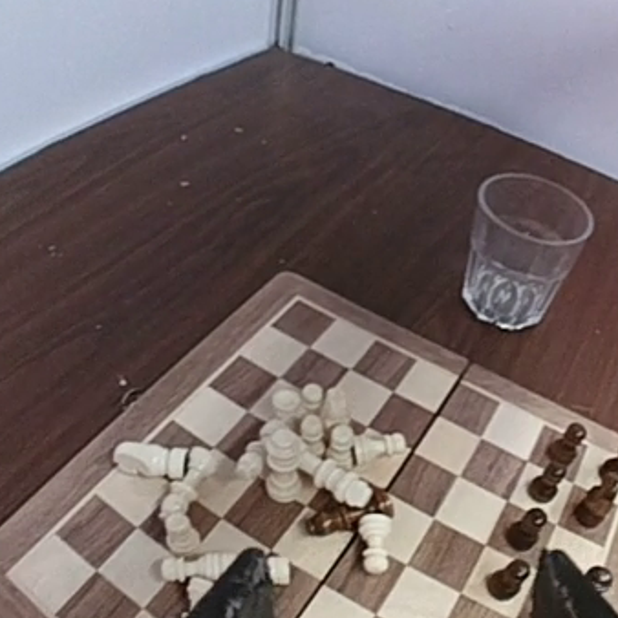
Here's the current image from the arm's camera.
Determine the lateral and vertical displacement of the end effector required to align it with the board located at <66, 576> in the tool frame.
left: 0.157 m, down: 0.144 m
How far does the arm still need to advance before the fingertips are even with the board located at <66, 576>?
0.087 m
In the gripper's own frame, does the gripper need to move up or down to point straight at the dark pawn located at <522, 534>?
down
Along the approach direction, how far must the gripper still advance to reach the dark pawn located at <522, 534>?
0.142 m
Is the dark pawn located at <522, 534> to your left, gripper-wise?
no
